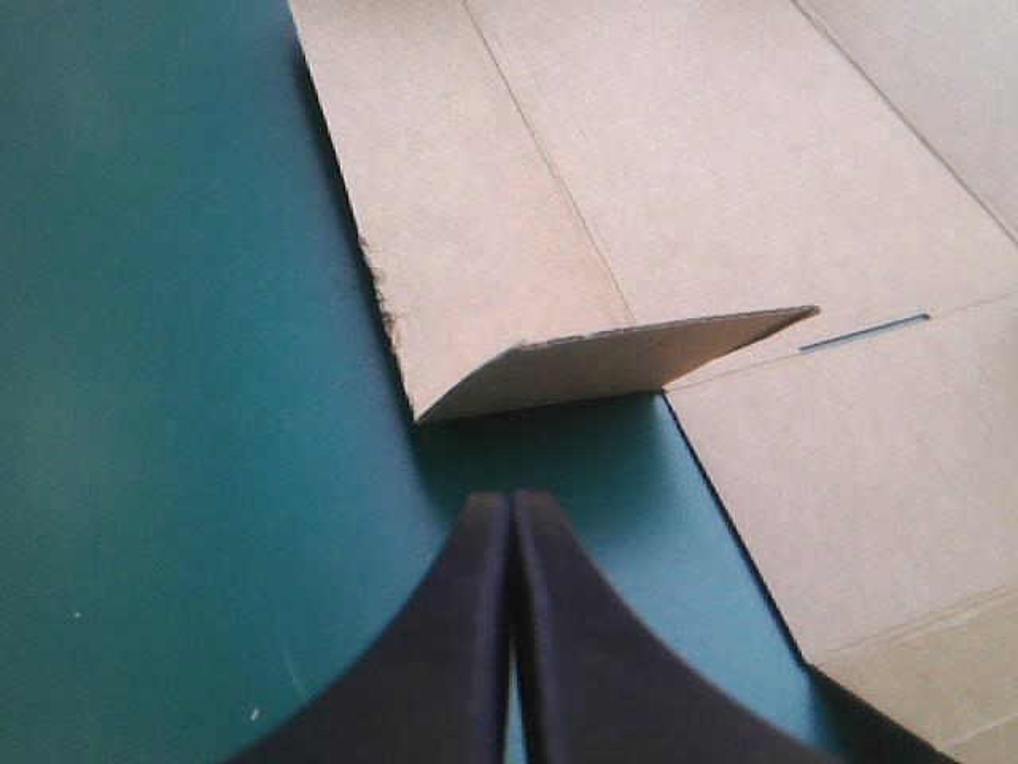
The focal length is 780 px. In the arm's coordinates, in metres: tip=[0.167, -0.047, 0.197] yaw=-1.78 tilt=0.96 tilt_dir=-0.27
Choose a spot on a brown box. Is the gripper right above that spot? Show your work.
Brown box: at (716, 158)
Going straight down, the gripper lands at: (476, 703)
Gap right in the picture ≈ 0.105 m
Gap up in the picture ≈ 0.217 m
Picture right, in the arm's axes = (cos(yaw), sin(yaw)) = (cos(-1.78), sin(-1.78)) = (-0.208, -0.978)
Picture up, in the arm's axes = (-sin(yaw), cos(yaw)) = (0.978, -0.208)
Move = gap right · picture right + gap up · picture up = 0.105 · (-0.208, -0.978) + 0.217 · (0.978, -0.208) = (0.190, -0.148) m
Goal = tip + move = (0.167, -0.047) + (0.190, -0.148) = (0.357, -0.195) m
Distance to move = √(0.190² + (-0.148)²) = 0.241 m
Lined up (within 0.02 m)? 0.241 ≥ 0.02, so no
